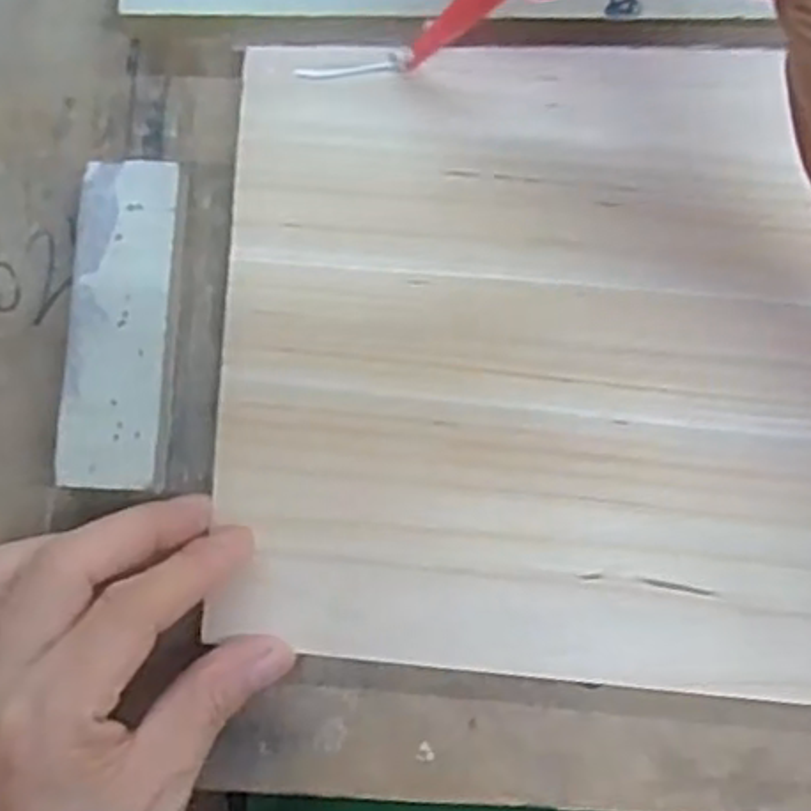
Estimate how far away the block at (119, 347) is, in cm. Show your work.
Edge pixels: (129, 160), (108, 494)
Real size ≈ 10.7 cm
Size in the image = √((129 - 108)² + (494 - 160)²) = 335 px
Focal length ≈ 1060 px
Depth = focal length × real size / size in the image = 1060 × 10.7 / 335 = 33.9 cm
